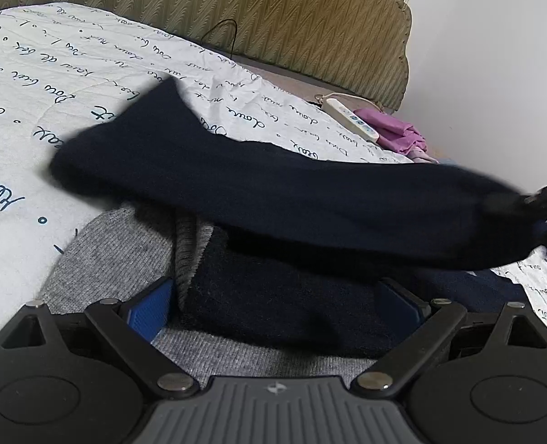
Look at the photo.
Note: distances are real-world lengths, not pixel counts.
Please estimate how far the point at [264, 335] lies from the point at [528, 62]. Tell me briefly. Best guess: 224.7 cm.
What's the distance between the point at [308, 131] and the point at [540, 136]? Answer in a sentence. I get 187.5 cm.
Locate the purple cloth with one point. [400, 133]
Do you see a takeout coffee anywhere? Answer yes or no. No
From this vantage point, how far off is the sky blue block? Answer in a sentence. This photo doesn't show any sky blue block.
